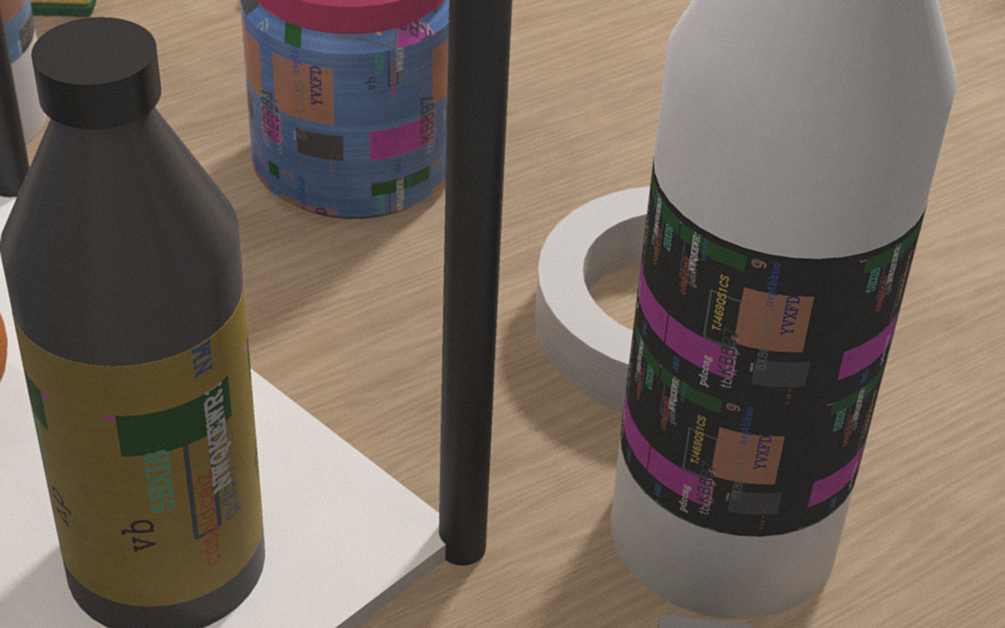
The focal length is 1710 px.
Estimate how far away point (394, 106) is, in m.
0.65
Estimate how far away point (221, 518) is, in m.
0.50
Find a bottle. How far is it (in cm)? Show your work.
Pixel: (133, 342)
Opposite edges: (17, 334), (246, 313)
Size in pixels = √((246 - 17)² + (334 - 313)²) = 230 px
Actual size ≈ 6.1 cm
Distance from the camera = focal length · actual size / size in pixels = 1710 · 6.1 / 230 = 45.4 cm
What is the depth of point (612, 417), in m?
0.61
